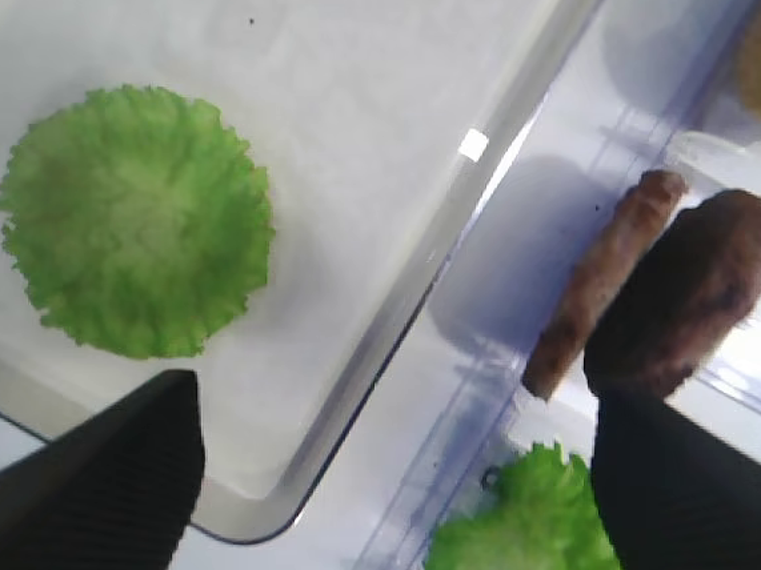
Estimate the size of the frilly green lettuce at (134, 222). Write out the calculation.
Physical span ≈ 11.1 cm
Opposite edges: (120, 89), (149, 356)
Span in pixels = √((149 − 120)² + (356 − 89)²) = 269 px
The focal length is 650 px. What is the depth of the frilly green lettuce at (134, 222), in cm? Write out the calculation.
Depth = focal length × physical span / span in pixels = 650 × 11.1 / 269 = 26.8 cm
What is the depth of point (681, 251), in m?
0.212
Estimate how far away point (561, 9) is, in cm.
27.5
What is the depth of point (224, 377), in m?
0.300
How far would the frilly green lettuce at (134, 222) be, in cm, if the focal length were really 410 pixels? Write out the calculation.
Depth = focal length × physical span / span in pixels = 410 × 11.1 / 269 = 16.9 cm
